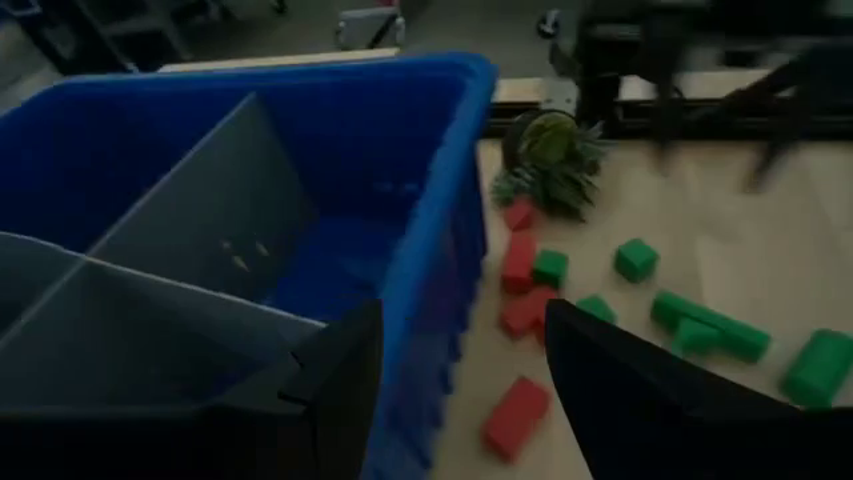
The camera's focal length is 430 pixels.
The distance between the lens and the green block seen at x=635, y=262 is forty-three centimetres.
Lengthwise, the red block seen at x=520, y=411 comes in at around six centimetres.
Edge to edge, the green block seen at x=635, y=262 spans four centimetres.
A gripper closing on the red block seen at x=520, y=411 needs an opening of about three centimetres.
